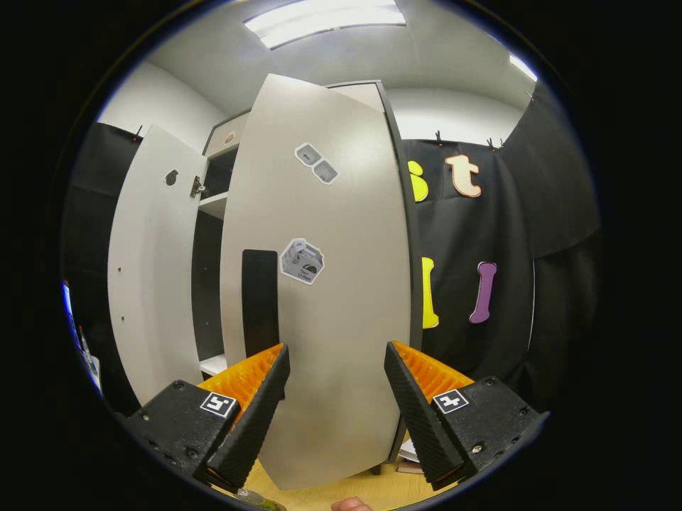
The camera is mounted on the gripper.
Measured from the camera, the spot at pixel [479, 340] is 28 inches away.
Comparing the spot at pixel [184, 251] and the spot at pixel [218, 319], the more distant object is the spot at pixel [218, 319].
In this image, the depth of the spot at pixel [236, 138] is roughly 17 inches.
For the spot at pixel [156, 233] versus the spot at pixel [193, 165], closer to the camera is the spot at pixel [156, 233].
